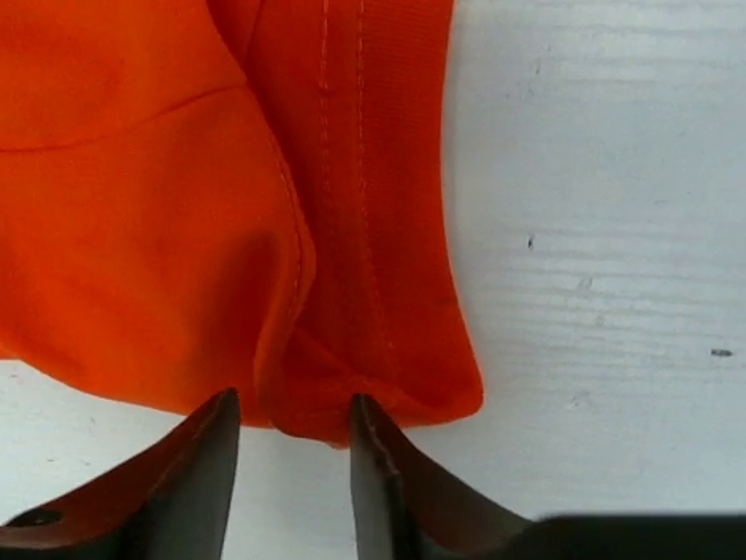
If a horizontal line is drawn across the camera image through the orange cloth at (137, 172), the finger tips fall below it.
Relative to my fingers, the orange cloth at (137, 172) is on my left.
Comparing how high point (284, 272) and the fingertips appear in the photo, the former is higher.
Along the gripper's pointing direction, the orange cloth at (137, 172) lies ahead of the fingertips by 4.1 centimetres.
